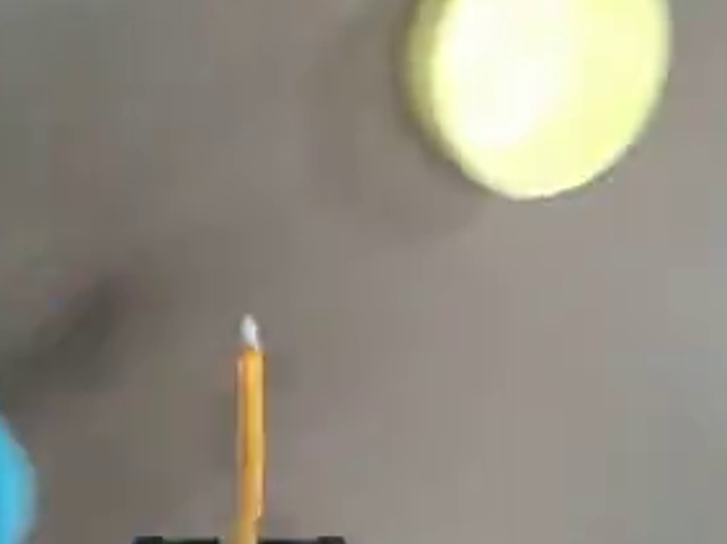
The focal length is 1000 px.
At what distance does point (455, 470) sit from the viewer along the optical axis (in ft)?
1.737

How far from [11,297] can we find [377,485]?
0.698 feet

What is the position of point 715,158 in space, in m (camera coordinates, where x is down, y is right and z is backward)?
(-0.062, 0.192, -0.556)

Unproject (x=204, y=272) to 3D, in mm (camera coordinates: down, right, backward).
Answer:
(0, -68, -427)

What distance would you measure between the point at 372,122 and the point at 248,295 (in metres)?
0.094

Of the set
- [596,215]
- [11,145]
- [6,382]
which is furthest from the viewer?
[596,215]

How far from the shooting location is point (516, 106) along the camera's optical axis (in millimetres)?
477

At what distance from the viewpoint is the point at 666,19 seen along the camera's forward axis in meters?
0.511

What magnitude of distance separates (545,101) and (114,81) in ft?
0.679

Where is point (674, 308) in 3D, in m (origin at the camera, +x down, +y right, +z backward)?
(0.021, 0.175, -0.574)

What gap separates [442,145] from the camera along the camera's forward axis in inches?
18.35

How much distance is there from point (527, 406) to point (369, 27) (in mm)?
225

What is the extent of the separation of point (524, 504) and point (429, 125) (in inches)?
9.22

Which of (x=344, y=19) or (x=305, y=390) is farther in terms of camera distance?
(x=305, y=390)

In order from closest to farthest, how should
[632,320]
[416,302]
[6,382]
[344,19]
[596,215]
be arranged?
[6,382], [344,19], [416,302], [596,215], [632,320]

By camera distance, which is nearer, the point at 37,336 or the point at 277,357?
the point at 37,336

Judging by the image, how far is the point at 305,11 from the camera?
16.37 inches

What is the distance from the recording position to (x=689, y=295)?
1.895 feet

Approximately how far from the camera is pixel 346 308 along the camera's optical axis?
468mm

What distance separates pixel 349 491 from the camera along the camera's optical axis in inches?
19.63

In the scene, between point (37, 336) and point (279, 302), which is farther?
point (279, 302)

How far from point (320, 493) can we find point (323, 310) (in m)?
0.096

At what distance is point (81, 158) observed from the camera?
387 millimetres
